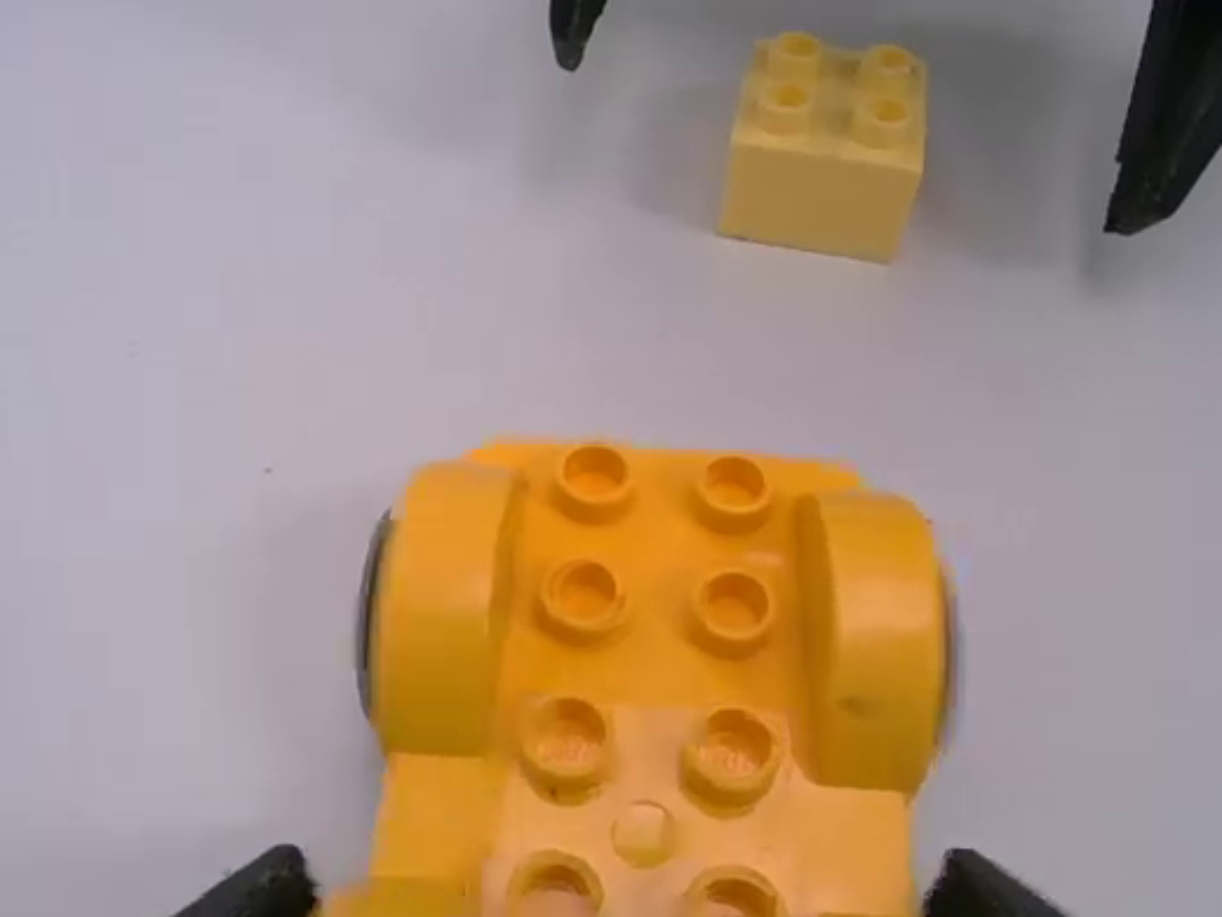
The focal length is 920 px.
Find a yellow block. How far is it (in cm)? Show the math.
Pixel: (826, 135)
Opposite edges: (813, 249), (841, 51)
Apparent span = √((841 - 813)² + (249 - 51)²) = 200 px
Real span ≈ 3.6 cm
Distance from the camera = focal length · real span / apparent span = 920 · 3.6 / 200 = 16.6 cm
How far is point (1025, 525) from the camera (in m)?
0.135
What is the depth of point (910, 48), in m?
0.208
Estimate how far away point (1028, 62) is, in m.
0.207
